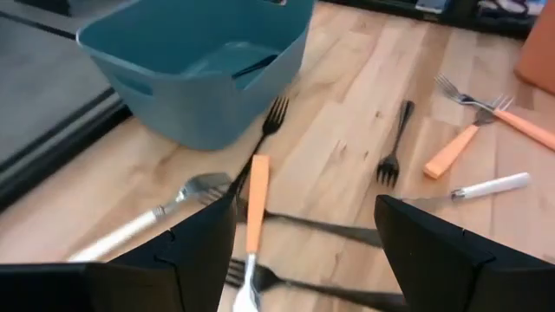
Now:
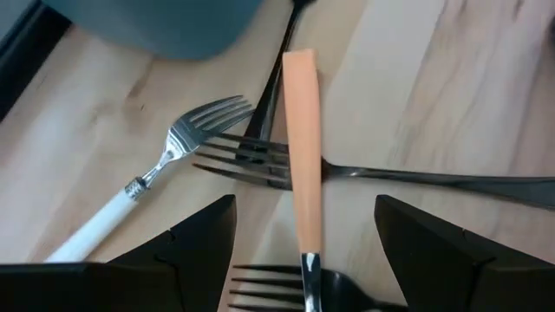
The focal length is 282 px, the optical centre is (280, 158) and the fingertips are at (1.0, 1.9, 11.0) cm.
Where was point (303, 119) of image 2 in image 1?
[258, 188]
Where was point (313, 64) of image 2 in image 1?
[268, 163]
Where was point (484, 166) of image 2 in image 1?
[343, 221]
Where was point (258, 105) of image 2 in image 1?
[235, 180]
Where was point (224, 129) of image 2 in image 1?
[216, 186]
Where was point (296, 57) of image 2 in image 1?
[260, 158]
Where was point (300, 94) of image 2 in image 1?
[258, 177]
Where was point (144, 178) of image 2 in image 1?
[164, 206]
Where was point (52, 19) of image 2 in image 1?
[120, 113]
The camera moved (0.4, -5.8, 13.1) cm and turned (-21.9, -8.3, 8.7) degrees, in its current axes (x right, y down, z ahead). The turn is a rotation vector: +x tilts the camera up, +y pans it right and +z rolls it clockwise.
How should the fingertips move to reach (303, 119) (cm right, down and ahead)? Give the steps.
In image 1: (258, 188)
Lens distortion: small
Without the rotation = (258, 188) rotated by (21.9, 8.3, -8.7) degrees = (296, 78)
Disparity in y = 78 − 119 = -41 px
Pixels from centre = 78 − 158 = -80 px
Depth = (focal length × move down − pixels from centre × move ahead) ÷ disparity = (282 × (-5.8) − (-80) × 13.1) ÷ (-41) = (-1635.6 − (-1048)) ÷ (-41) = -587.6 ÷ (-41) = 14.3 cm
Right of the camera = (x − centre x) × depth ÷ focal length = (303 − 280) × 14.3 ÷ 282 = 1.2 cm
Down from the camera = (y − centre y) × depth ÷ focal length = (119 − 158) × 14.3 ÷ 282 = -2.0 cm
Offset = (right, down, depth) − fingertips = (1.2, -2.0, 14.3) − (1.0, 1.9, 11.0) = (0.2, -3.9, 3.3) cm
Is that point where the fingertips would close? no
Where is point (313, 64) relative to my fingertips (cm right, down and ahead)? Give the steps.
In image 1: (268, 163)
Lens distortion: small, but the parallax is too slight for a reliable depth
Estimated depth ≈ 15.8 cm
Right of the camera = (x − centre x) × depth ÷ focal length = (313 − 280) × 15.8 ÷ 282 = 1.8 cm
Down from the camera = (y − centre y) × depth ÷ focal length = (64 − 158) × 15.8 ÷ 282 = -5.3 cm
Offset = (right, down, depth) − fingertips = (1.8, -5.3, 15.8) − (1.0, 1.9, 11.0) = (0.8, -7.2, 4.8) cm
Is that point where the fingertips would close? no
